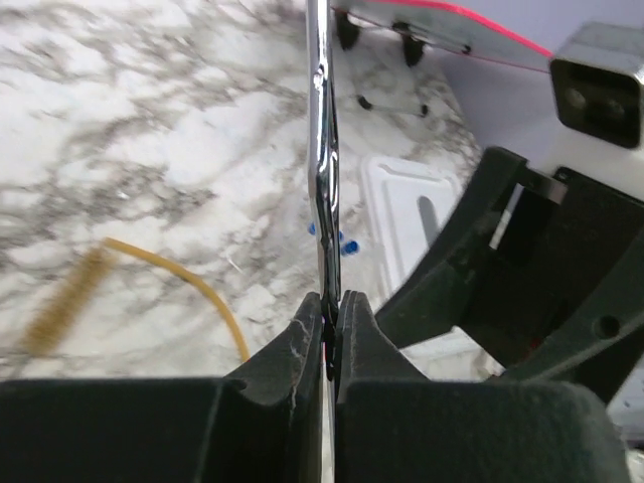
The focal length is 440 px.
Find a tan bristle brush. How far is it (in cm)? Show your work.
Pixel: (51, 324)
Opposite edges: (30, 352), (107, 249)
Size in the image = sqrt((107 - 30)^2 + (352 - 249)^2) = 129 px
Actual size ≈ 9.6 cm
Distance from the camera = focal length * actual size / size in the image = 440 * 9.6 / 129 = 32.7 cm
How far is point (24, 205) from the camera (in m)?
0.35
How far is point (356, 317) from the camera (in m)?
0.12
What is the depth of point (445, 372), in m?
0.59
